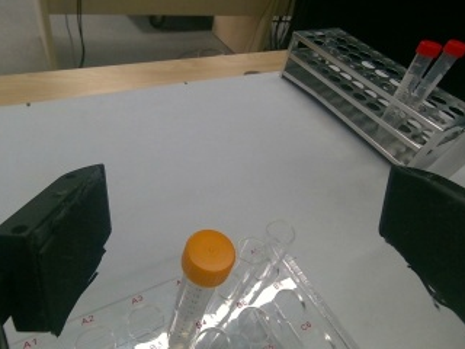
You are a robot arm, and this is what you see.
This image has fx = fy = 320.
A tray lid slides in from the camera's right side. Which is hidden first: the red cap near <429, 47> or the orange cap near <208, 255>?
the red cap
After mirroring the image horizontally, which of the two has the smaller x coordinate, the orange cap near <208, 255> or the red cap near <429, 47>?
the red cap
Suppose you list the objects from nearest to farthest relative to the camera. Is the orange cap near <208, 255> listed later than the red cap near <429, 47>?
no
